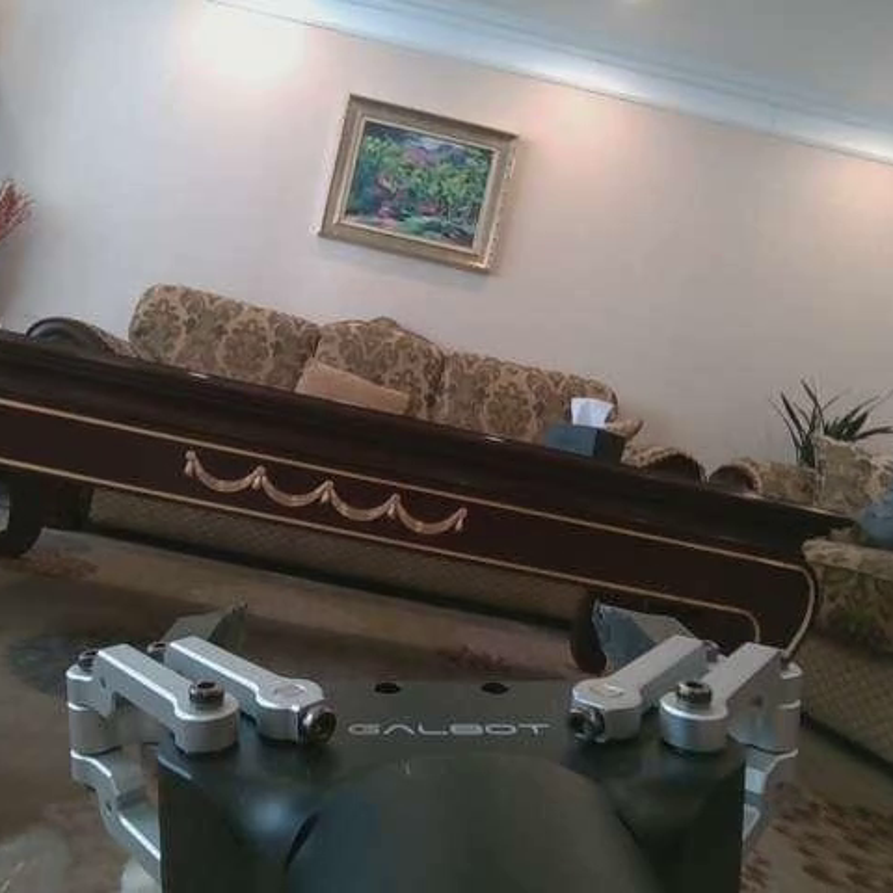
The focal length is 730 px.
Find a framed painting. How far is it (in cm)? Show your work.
Location: (419, 185)
Opposite edges: (336, 165), (501, 202)
Size in pixels = √((501 − 336)² + (202 − 165)²) = 169 px
Physical size ≈ 78.0 cm
Depth = focal length × physical size / size in pixels = 730 × 78.0 / 169 = 336.9 cm
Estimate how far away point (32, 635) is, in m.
1.312
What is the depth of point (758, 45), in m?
3.186
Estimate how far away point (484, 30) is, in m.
3.386
